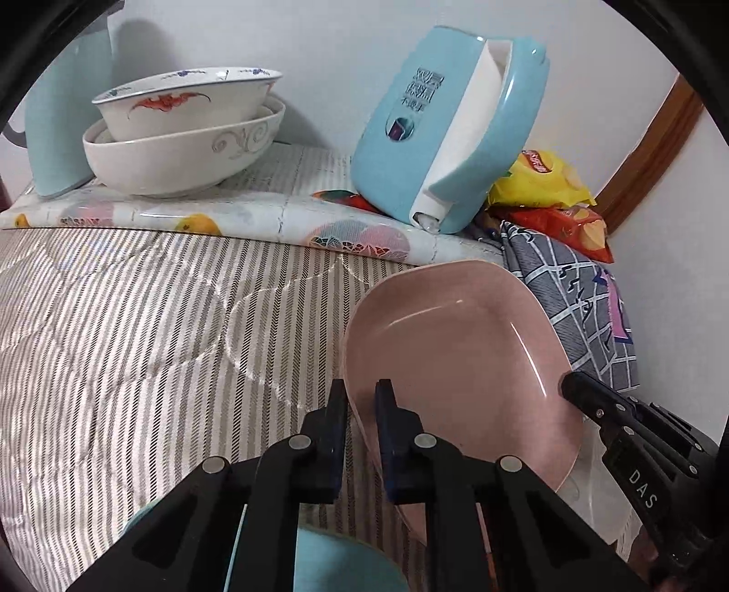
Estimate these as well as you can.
Measured from the camera, the surface at <465, 147> is 0.153 meters away.
Measured from the camera, the pink squarish plate at <456, 350> is 0.157 meters away.
Measured from the camera, the fruit-print mat at <255, 218> is 0.181 meters away.
Measured from the camera, the surface at <141, 185> is 0.140 meters away.
Measured from the camera, the surface at <510, 264> is 0.228 meters away.
Measured from the camera, the surface at <237, 161> is 0.172 meters away.
